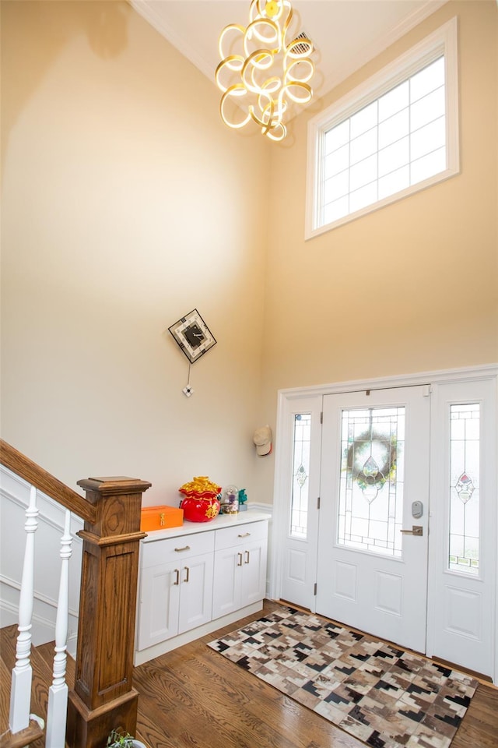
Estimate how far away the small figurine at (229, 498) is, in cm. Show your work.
Opposite edges: (230, 486), (229, 514)
True span: about 26.8 cm
Apparent span = sqrt((230 - 229)^2 + (514 - 486)^2) = 28 px
Focal length: about 410 px
Distance from the camera = focal length * true span / apparent span = 410 * 26.8 / 28 = 392.4 cm
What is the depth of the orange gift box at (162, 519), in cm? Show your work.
Opposite edges: (140, 521), (183, 517)
True span: about 32.6 cm
Apparent span = sqrt((183 - 140)^2 + (521 - 517)^2) = 43 px
Distance from the camera = focal length * true span / apparent span = 410 * 32.6 / 43 = 310.8 cm
